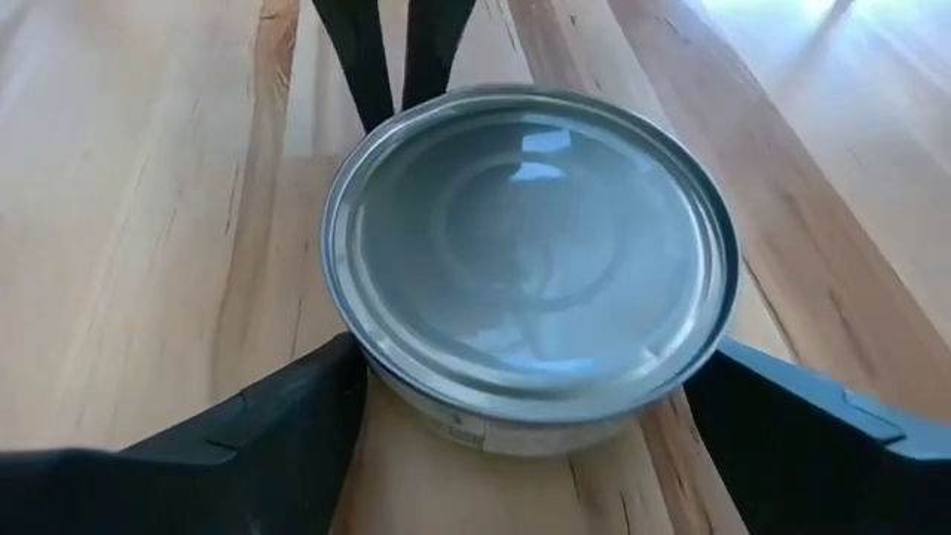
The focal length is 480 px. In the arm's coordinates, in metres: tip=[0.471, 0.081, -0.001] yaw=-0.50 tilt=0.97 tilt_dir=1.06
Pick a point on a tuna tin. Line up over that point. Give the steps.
Tuna tin: pixel (531, 260)
Where the gripper would land: (532, 349)
Error right in the picture ≈ -0.002 m
Error up in the picture ≈ 0.004 m
Picture right, in the arm's axes = (cos(yaw), sin(yaw)) = (cos(-0.50), sin(-0.50)) = (0.878, -0.479)
Picture up, in the arm's axes = (-sin(yaw), cos(yaw)) = (0.479, 0.878)
Move = error right · picture right + error up · picture up = -0.002 · (0.878, -0.479) + 0.004 · (0.479, 0.878) = (0.000, 0.004) m
Target = tip + move = (0.471, 0.081) + (0.000, 0.004) = (0.471, 0.085) m
Distance to move = √(0.000² + 0.004²) = 0.004 m
Lined up before the move (within 0.02 m)? 0.004 < 0.02, so yes
